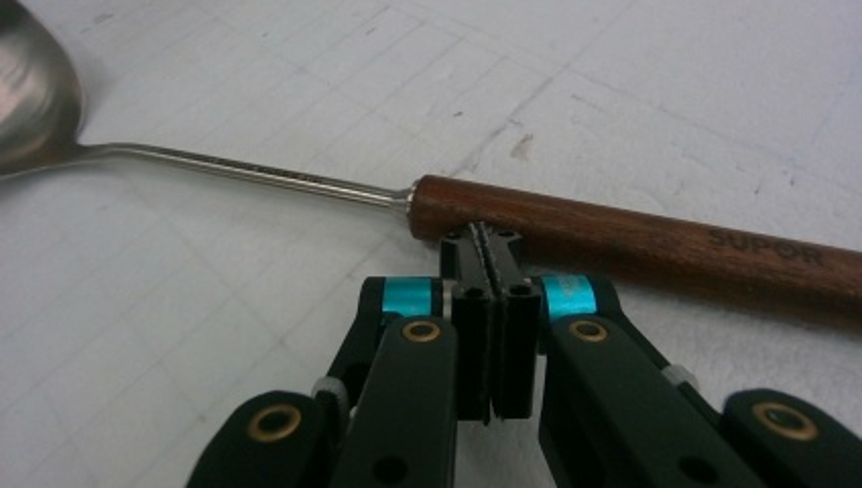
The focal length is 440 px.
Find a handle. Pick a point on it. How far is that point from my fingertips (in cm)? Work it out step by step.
Where the fingertips would meet: at (465, 269), depth ≈ 11.2 cm
Handle: at (787, 279), depth ≈ 9.5 cm
Forward = object depth − fingertip depth = 9.5 − 11.2 = -1.7 cm
Right of the fingertips ≈ 6.9 cm
Down from the fingertips ≈ 0.1 cm
Total distance = √(forward² + right² + down²) = √((-1.7)² + 6.9² + 0.1²) = 7.1 cm
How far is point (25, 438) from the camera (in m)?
0.10
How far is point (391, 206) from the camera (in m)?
0.13
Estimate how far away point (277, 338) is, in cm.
11.1
